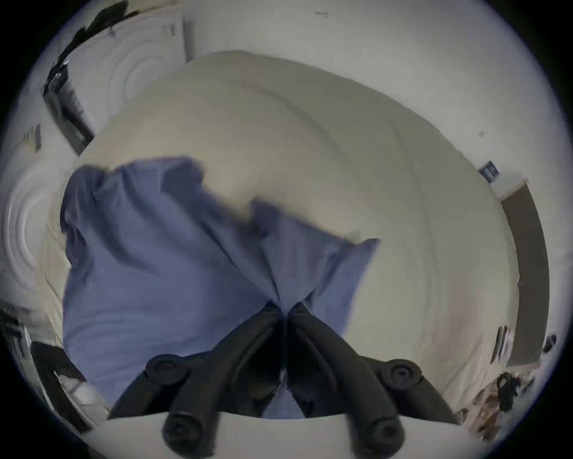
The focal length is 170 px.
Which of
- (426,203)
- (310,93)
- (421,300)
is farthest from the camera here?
(310,93)

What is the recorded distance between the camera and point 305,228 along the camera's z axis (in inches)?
8.28

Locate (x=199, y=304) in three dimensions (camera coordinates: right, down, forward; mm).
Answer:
(-107, 90, 177)

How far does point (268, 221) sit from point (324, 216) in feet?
0.255

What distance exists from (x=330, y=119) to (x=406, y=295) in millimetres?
372

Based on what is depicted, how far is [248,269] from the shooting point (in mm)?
185

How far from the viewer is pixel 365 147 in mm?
301

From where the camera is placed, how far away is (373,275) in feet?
0.688

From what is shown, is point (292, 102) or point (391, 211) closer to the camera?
point (391, 211)

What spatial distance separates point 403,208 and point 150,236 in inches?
16.19

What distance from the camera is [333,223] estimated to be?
22.7 centimetres

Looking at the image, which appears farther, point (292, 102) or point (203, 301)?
point (292, 102)

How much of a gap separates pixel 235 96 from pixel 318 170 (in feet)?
0.939

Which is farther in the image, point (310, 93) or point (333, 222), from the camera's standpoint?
point (310, 93)

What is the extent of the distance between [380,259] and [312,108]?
34.5 cm

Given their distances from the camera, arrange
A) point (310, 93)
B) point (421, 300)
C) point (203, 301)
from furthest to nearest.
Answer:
1. point (310, 93)
2. point (421, 300)
3. point (203, 301)

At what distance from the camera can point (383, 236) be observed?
0.768ft

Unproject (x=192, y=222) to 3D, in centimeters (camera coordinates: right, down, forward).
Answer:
(-12.0, -1.0, 19.6)

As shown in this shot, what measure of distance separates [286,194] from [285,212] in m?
0.027

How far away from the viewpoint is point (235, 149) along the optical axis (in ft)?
0.813

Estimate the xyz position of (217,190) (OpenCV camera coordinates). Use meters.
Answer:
(-0.097, -0.056, 0.219)

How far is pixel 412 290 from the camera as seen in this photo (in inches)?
8.38

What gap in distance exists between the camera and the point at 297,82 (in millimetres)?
378
